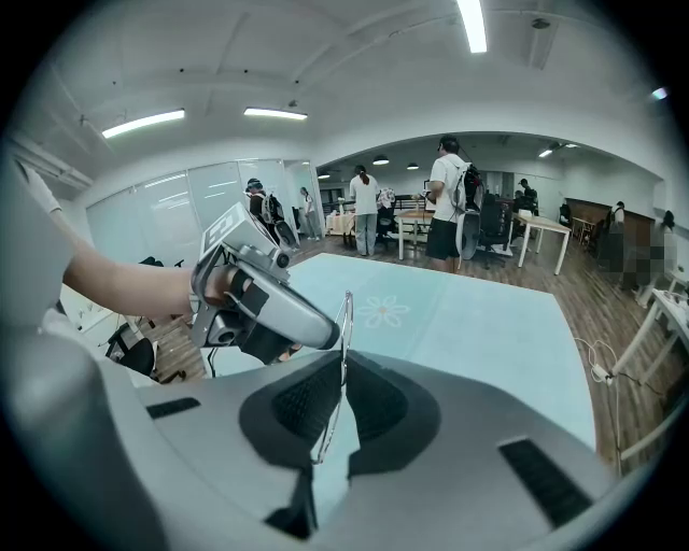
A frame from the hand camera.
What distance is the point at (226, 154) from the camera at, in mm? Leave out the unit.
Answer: 2584
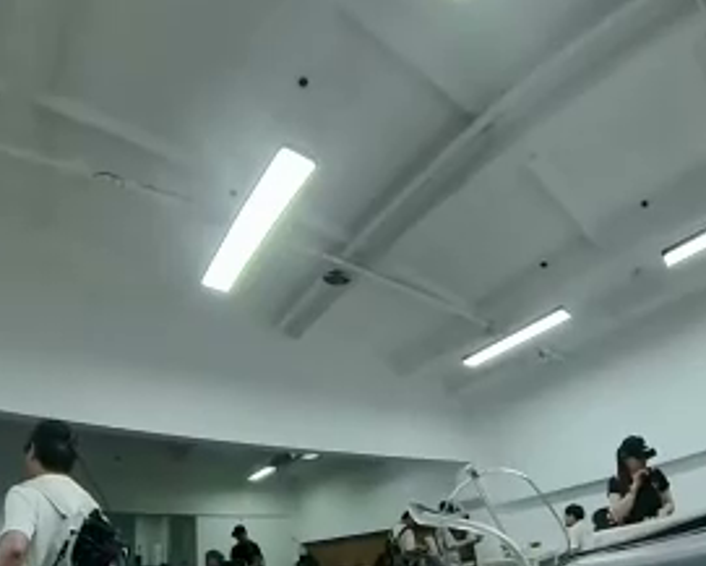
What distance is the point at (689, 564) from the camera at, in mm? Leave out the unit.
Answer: 61
